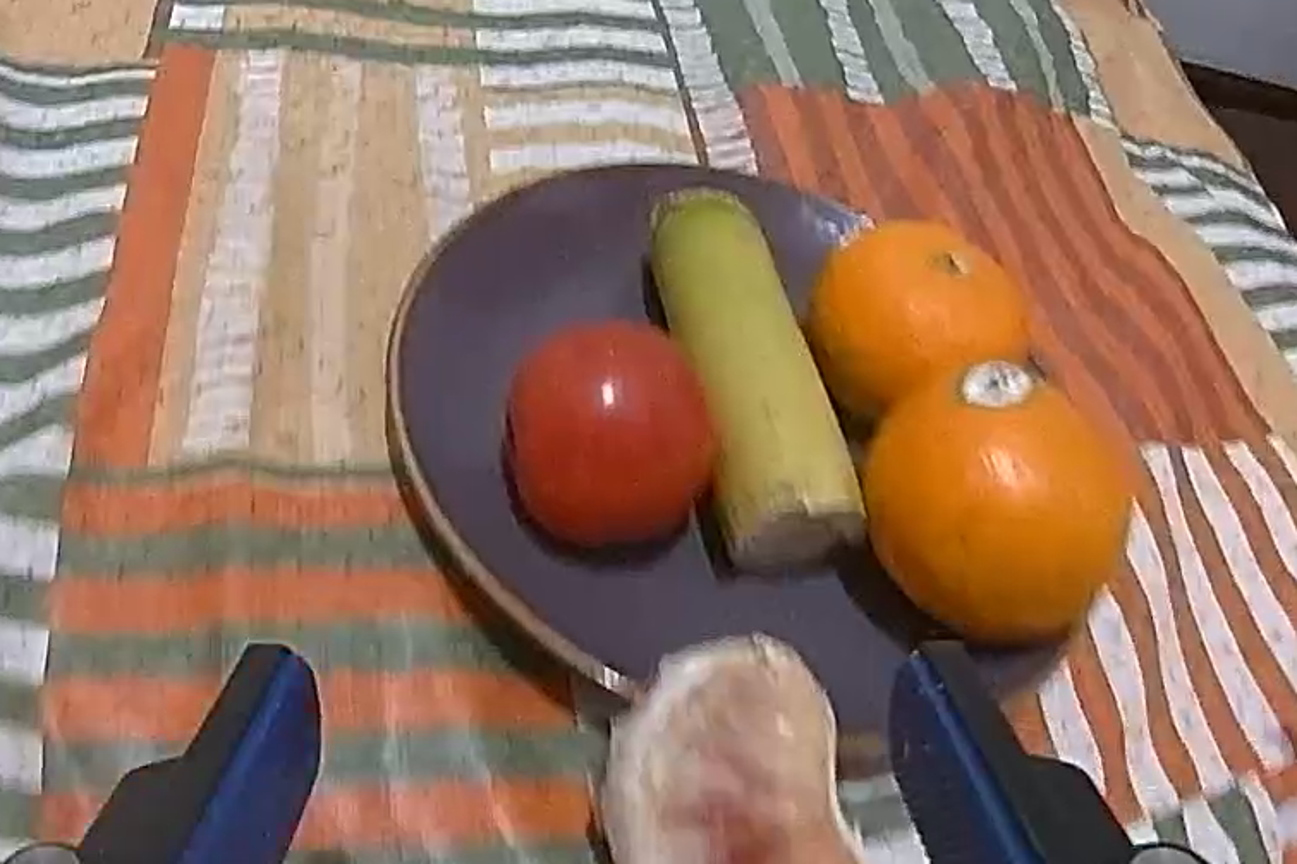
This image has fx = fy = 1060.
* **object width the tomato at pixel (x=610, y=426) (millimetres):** 44
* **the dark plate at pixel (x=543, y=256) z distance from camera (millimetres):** 292
